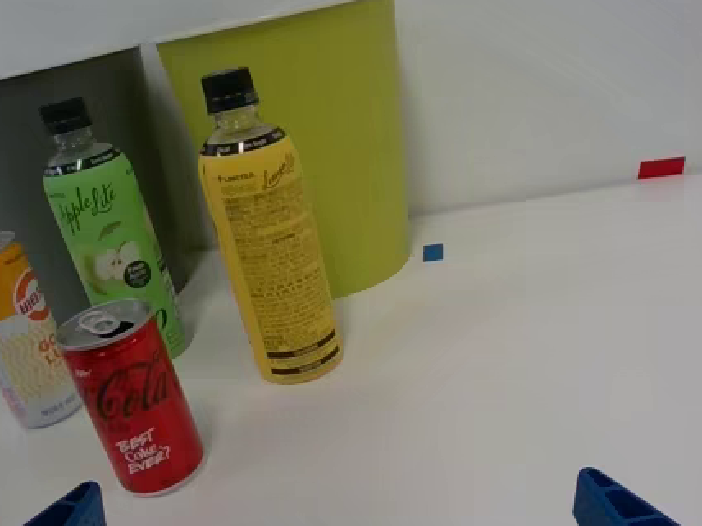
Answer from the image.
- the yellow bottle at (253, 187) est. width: 0.060 m
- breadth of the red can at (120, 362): 0.049 m
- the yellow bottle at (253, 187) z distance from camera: 0.382 m
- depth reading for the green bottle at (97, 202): 0.449 m
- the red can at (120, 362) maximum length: 0.110 m
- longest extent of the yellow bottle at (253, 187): 0.205 m
